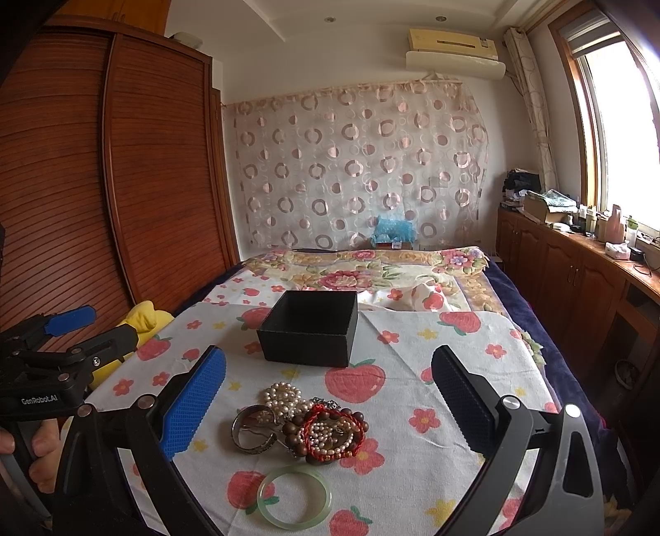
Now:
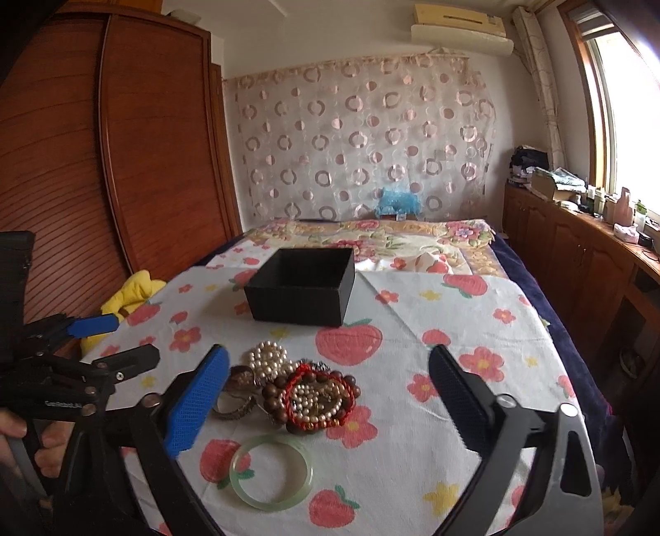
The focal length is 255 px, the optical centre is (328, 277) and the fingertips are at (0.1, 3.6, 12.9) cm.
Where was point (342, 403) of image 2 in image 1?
[354, 437]
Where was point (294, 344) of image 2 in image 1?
[305, 383]
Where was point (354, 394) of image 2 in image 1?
[363, 429]
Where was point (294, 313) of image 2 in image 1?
[304, 355]
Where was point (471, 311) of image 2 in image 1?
[465, 347]
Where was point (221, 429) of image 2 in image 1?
[244, 461]
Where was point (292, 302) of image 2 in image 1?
[302, 346]
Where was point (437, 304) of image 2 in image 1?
[434, 343]
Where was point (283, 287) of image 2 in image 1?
[294, 333]
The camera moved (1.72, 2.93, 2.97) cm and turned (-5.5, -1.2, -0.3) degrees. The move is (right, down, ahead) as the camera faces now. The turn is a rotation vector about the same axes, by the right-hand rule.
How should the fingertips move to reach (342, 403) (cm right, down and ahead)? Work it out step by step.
Same point in image 1: (354, 437)
Lens distortion: too large to triangulate
Estimated depth ≈ 20.0 cm
Right of the camera ≈ 1.2 cm
Down from the camera ≈ 10.8 cm
Offset = (right, down, depth) − fingertips = (1.2, 10.8, 20.0) − (0.1, 3.6, 12.9) = (1.1, 7.2, 7.1) cm
Between the fingers? no
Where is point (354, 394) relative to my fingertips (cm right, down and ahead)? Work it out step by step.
Same point in image 1: (363, 429)
Lens distortion: too large to triangulate
Estimated depth ≈ 21.4 cm
Right of the camera ≈ 2.3 cm
Down from the camera ≈ 10.6 cm
Offset = (right, down, depth) − fingertips = (2.3, 10.6, 21.4) − (0.1, 3.6, 12.9) = (2.2, 7.0, 8.5) cm
Between the fingers? no
